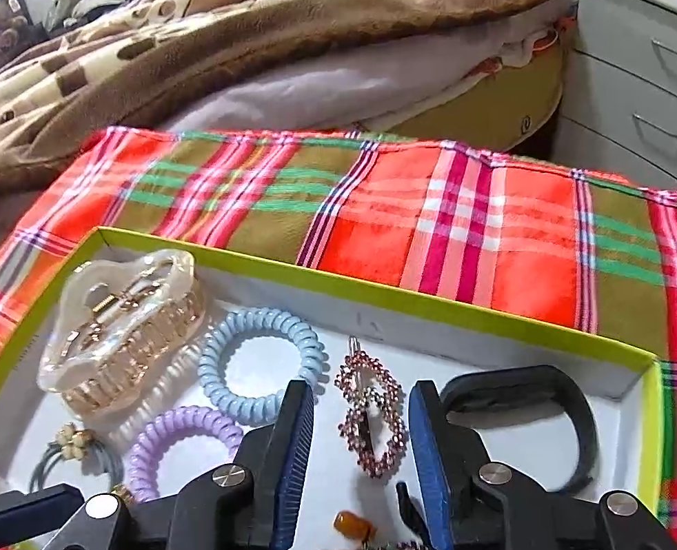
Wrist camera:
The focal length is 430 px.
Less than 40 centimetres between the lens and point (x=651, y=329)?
yes

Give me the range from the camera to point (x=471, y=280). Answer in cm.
19.1 centimetres, roughly.

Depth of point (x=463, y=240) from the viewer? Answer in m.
The depth is 0.202 metres.

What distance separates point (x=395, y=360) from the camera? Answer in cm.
I'd estimate 17.2 centimetres.

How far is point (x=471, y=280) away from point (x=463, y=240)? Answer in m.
approx 0.022 metres

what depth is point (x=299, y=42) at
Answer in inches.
I'd estimate 17.3 inches.

